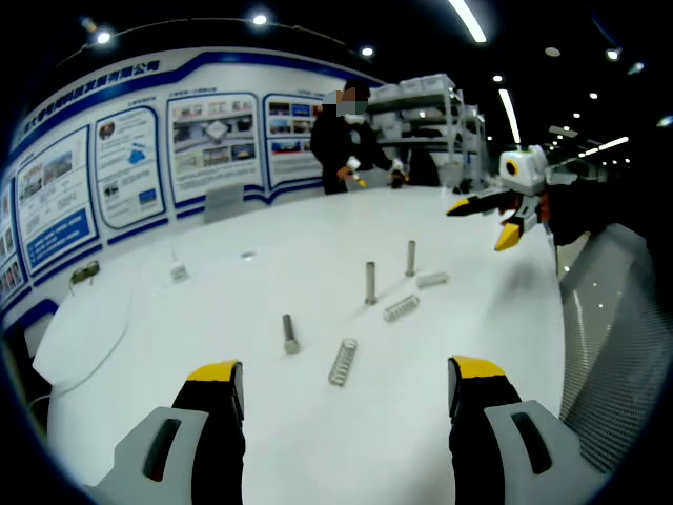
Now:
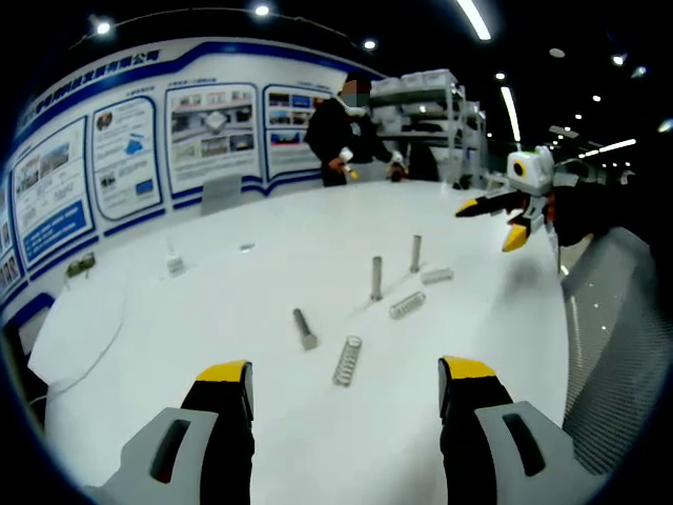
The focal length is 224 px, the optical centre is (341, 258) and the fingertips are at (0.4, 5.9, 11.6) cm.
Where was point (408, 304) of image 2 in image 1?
[402, 307]
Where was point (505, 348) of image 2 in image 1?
[503, 349]
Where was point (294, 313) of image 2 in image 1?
[284, 318]
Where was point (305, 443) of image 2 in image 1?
[299, 441]
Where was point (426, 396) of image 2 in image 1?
[428, 397]
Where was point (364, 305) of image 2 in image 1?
[359, 309]
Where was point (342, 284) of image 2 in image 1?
[338, 289]
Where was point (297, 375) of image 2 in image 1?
[291, 376]
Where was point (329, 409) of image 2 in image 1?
[325, 410]
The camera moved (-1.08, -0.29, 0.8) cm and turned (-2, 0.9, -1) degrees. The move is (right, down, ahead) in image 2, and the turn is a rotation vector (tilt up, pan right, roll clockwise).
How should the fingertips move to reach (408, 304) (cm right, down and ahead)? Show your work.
Same point in image 1: (402, 307)
Lens distortion: small
Corrected for the turn = (402, 307) rotated by (2, -0.9, 1) degrees = (397, 300)
Disparity in x = 397 - 408 = -11 px
Pixels from centre = 397 - 341 = 56 px
Depth = (focal length * move right - pixels from centre * move ahead) / disparity = (224 * (-1.08) - 56 * 0.8) / (-11) = (-241.92 - 44.8) / (-11) = -286.72 / (-11) = 26.1 cm
Right of the camera: about 8.2 cm
Down from the camera: about 5.7 cm
From the fingertips = (right, down, depth) - fingertips = (8.2, 5.7, 26.1) - (0.4, 5.9, 11.6) = (7.8, -0.2, 14.5) cm
Between the fingers? no
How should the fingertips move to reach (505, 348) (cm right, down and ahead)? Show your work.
Same point in image 1: (503, 349)
Lens distortion: too large to triangulate
Estimated depth: about 17.9 cm
Right of the camera: about 17.7 cm
Down from the camera: about 9.8 cm
From the fingertips = (right, down, depth) - fingertips = (17.7, 9.8, 17.9) - (0.4, 5.9, 11.6) = (17.3, 3.9, 6.3) cm
Between the fingers? no
